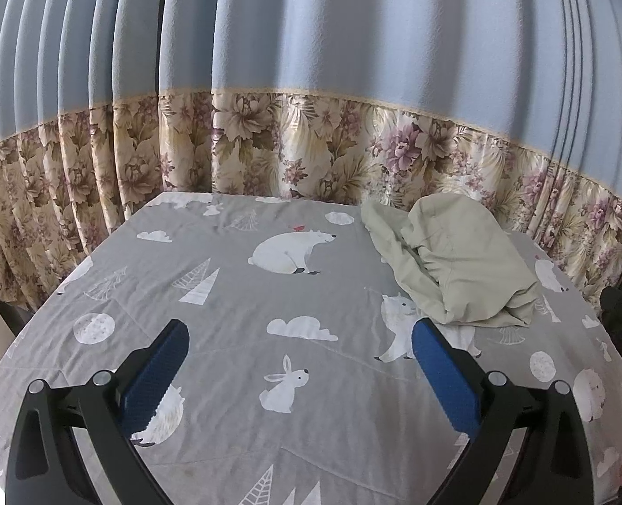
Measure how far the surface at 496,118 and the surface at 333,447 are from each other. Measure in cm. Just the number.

75.3

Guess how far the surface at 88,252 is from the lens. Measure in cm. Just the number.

68.2

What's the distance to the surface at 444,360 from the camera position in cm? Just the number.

8.0

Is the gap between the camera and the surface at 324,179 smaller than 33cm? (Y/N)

N

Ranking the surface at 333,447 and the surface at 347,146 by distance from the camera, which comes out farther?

surface at 347,146

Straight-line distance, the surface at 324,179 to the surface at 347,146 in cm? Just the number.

10.8

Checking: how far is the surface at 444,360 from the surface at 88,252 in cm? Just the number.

98.8

